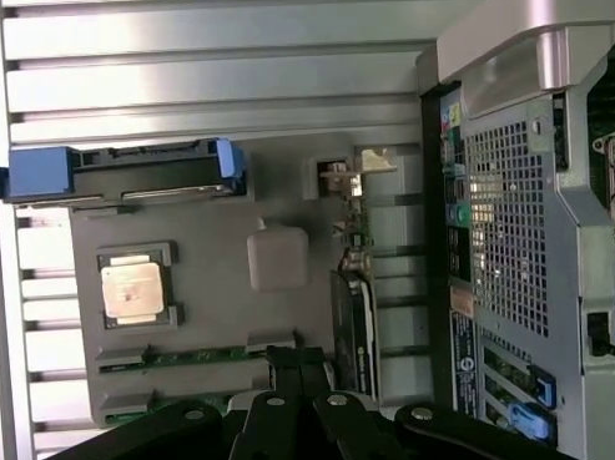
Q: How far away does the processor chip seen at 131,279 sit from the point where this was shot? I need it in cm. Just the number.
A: 35.6
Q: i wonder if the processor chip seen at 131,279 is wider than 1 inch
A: Yes.
